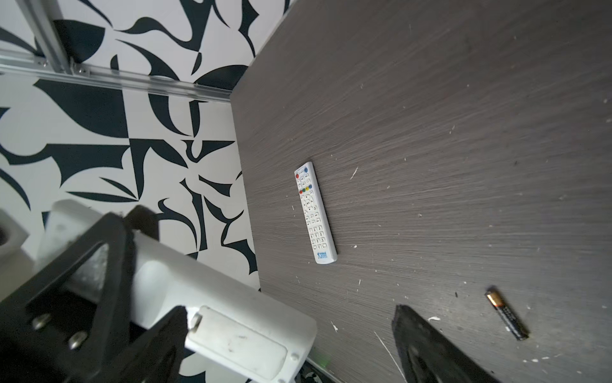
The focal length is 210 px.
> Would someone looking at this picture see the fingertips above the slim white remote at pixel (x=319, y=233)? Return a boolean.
false
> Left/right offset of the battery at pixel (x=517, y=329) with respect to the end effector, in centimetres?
right by 22.6 cm
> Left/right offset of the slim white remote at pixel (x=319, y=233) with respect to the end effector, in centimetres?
right by 5.5 cm
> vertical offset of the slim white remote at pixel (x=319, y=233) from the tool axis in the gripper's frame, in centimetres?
down by 15.7 cm
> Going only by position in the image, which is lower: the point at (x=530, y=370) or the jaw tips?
the point at (x=530, y=370)
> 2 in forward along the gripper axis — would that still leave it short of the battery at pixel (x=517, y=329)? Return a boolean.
true
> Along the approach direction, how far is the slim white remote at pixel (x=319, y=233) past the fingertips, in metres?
0.268 m
